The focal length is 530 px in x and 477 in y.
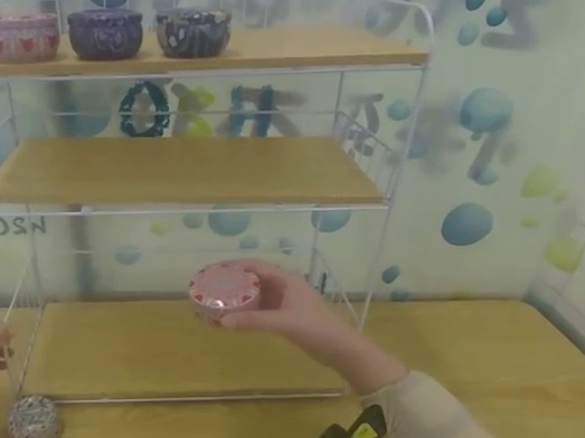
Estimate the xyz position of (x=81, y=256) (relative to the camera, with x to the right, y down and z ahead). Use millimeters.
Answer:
(-298, 61, 726)

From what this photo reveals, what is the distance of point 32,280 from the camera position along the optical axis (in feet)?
2.28

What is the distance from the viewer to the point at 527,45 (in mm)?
719

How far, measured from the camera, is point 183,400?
61.6 centimetres

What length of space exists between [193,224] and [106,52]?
395 millimetres

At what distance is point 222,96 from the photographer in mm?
662

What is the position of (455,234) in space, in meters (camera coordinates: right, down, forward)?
(0.221, 0.024, 0.831)

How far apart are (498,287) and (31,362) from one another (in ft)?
2.21

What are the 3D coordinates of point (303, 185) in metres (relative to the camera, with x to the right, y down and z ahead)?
(0.010, -0.036, 0.543)

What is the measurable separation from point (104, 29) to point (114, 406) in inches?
18.28

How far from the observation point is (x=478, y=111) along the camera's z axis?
2.455ft

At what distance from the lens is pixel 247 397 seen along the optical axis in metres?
0.63

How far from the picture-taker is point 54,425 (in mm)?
531

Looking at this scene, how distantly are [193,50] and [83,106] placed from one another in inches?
10.34

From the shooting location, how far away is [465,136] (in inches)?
29.83

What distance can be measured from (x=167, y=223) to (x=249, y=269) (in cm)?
31.3

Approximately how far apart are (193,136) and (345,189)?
23.5 centimetres

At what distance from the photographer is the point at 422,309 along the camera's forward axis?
2.843 feet
